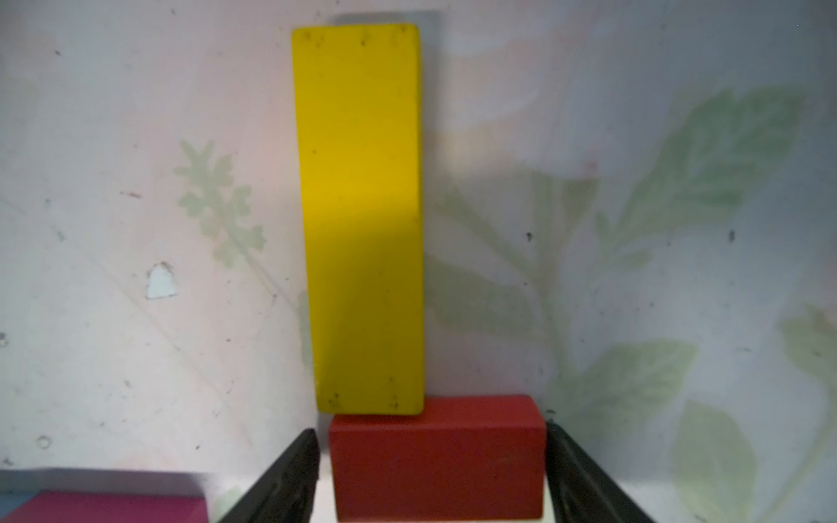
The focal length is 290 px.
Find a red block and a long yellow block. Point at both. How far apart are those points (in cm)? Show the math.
Red block: at (436, 456), depth ≈ 7.9 cm
Long yellow block: at (360, 217), depth ≈ 7.4 cm
Offset across the image ≈ 6.2 cm
Depth offset = 7.9 - 7.4 = 0.5 cm
Total distance = √(offset across the image² + depth offset²) = √(6.2² + 0.5²) = 6.2 cm
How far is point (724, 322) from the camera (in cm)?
8.8
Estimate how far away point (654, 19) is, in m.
0.077
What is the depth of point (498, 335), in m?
0.091
